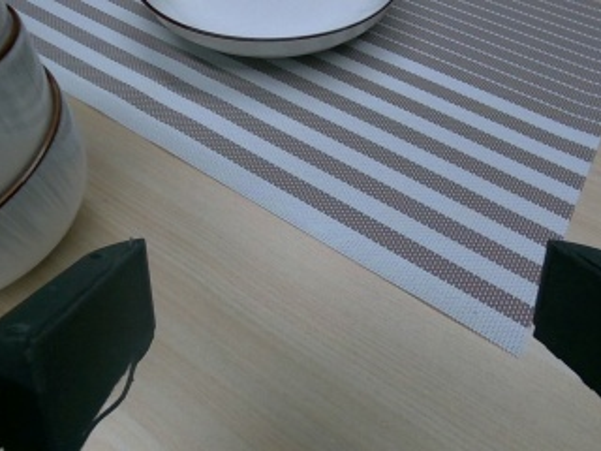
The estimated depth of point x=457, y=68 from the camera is 26.7 cm.
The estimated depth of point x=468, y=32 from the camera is 28.8 cm.
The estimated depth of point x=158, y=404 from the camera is 16.0 cm.
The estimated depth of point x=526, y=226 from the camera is 20.4 cm.
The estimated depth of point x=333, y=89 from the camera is 25.5 cm.
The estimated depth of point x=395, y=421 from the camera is 15.7 cm.
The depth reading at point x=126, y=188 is 21.3 cm.
